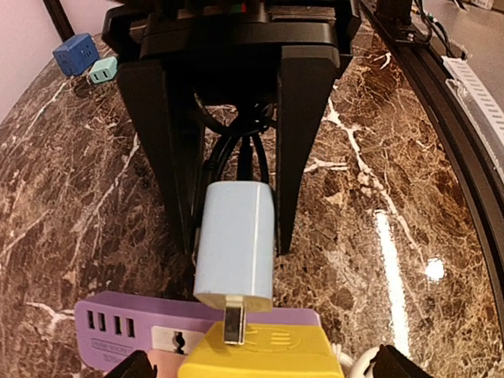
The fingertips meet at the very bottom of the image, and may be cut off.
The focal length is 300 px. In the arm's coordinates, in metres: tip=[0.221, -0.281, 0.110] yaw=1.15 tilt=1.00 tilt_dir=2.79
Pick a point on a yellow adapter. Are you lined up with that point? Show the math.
Yellow adapter: at (285, 373)
Spot straight below the gripper: (265, 367)
Error right in the image ~ 0.008 m
Error up in the image ~ -0.002 m
Image right, in the arm's axes = (cos(yaw), sin(yaw)) = (cos(1.15), sin(1.15)) = (0.408, 0.913)
Image up, in the arm's axes = (-sin(yaw), cos(yaw)) = (-0.913, 0.408)
Move = error right * image right + error up * image up = 0.008 * (0.408, 0.913) + (-0.002) * (-0.913, 0.408) = (0.005, 0.006) m
New position = tip + move = (0.221, -0.281) + (0.005, 0.006) = (0.226, -0.275) m
Distance to move = sqrt(0.005**2 + 0.006**2) = 0.008 m
Lined up (within 0.02 m)? 0.008 < 0.02, so yes
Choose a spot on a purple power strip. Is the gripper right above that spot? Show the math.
Purple power strip: at (117, 323)
Spot straight below the gripper: (265, 367)
Error right in the image ~ -0.095 m
Error up in the image ~ 0.024 m
Image right, in the arm's axes = (cos(yaw), sin(yaw)) = (cos(1.15), sin(1.15)) = (0.408, 0.913)
Image up, in the arm's axes = (-sin(yaw), cos(yaw)) = (-0.913, 0.408)
Move = error right * image right + error up * image up = -0.095 * (0.408, 0.913) + 0.024 * (-0.913, 0.408) = (-0.061, -0.077) m
New position = tip + move = (0.221, -0.281) + (-0.061, -0.077) = (0.160, -0.358) m
Distance to move = sqrt((-0.061)**2 + (-0.077)**2) = 0.098 m
Lined up (within 0.02 m)? 0.098 >= 0.02, so no
